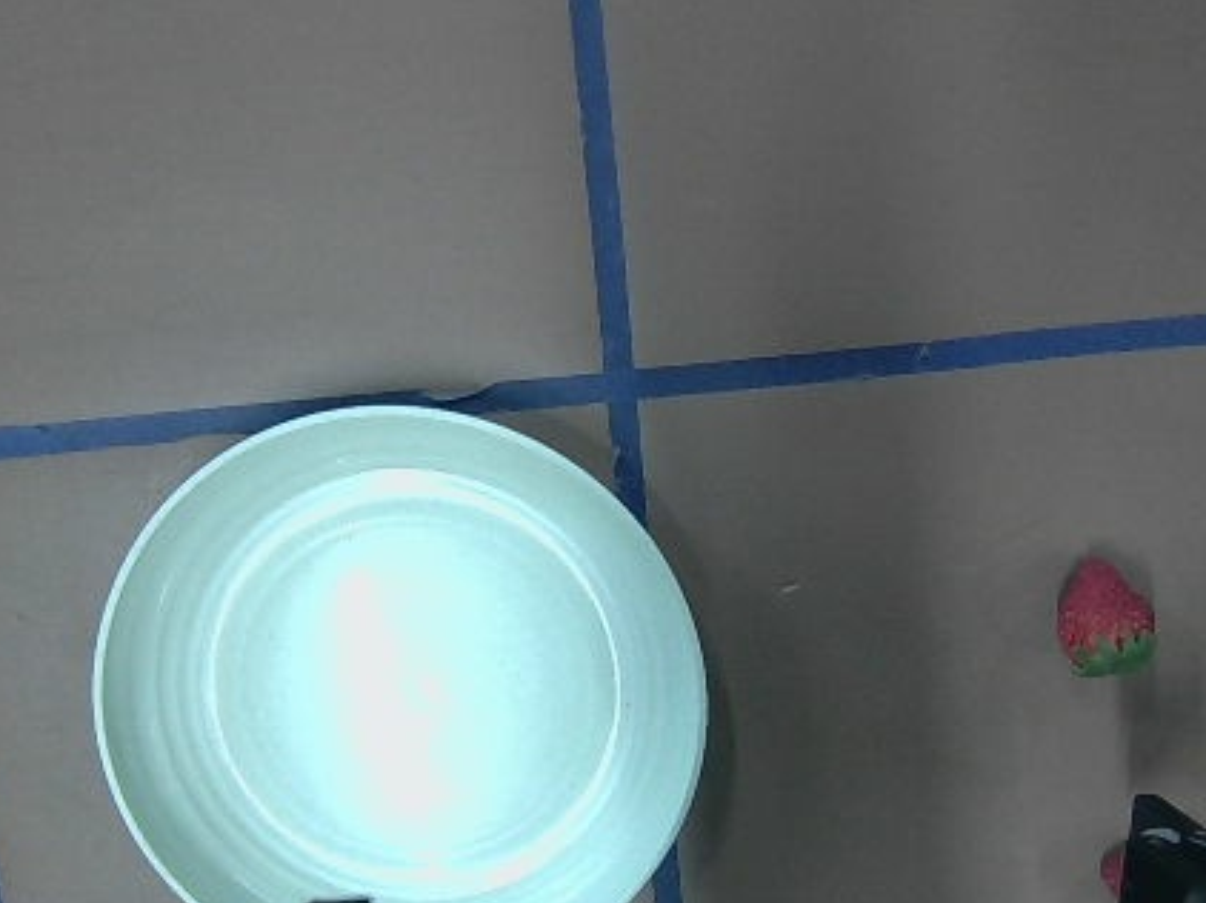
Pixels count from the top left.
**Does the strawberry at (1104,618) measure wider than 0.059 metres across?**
no

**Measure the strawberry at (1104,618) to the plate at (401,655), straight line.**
0.234 metres

